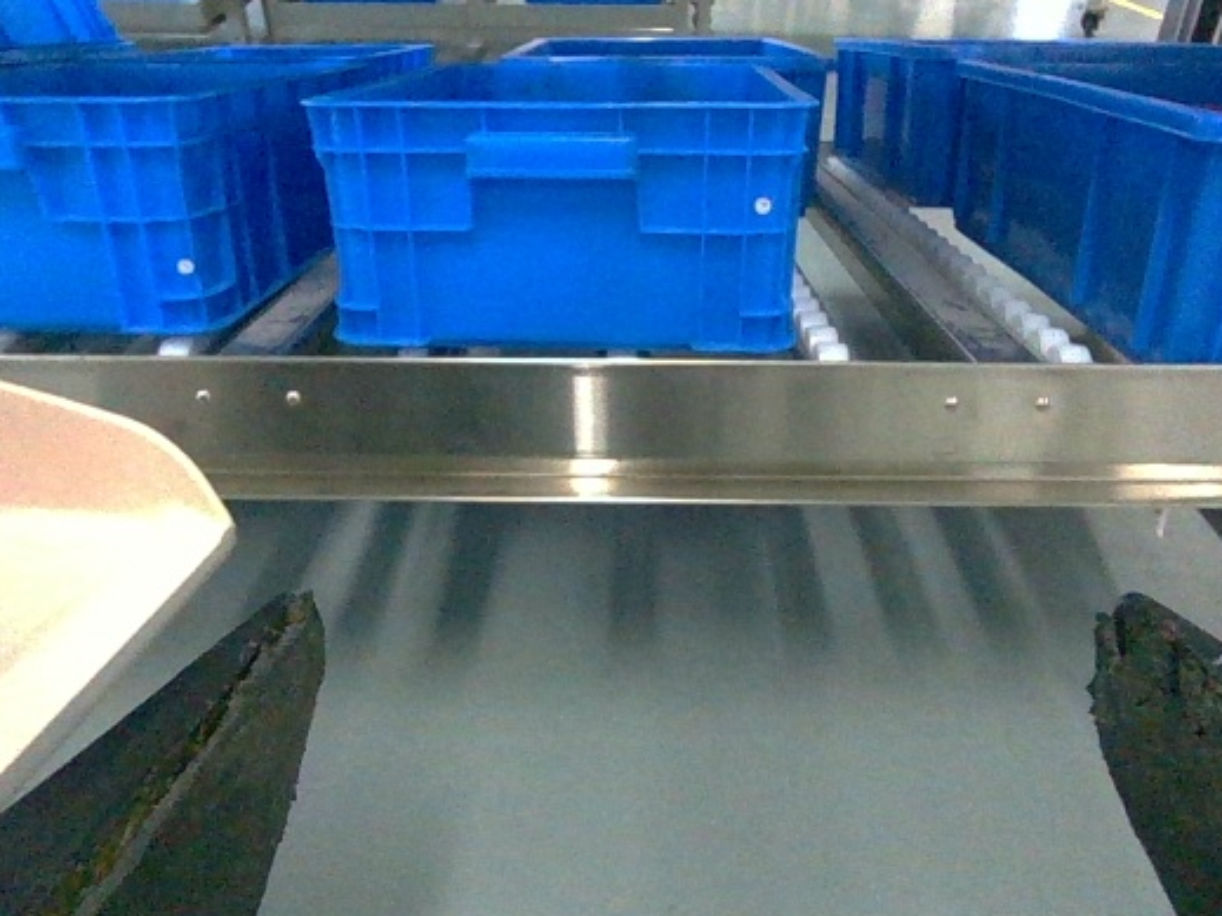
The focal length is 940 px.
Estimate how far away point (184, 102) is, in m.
0.61
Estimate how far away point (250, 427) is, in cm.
59.6
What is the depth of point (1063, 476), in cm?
60.6
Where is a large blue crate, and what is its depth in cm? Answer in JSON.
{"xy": [585, 206], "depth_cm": 59.2}
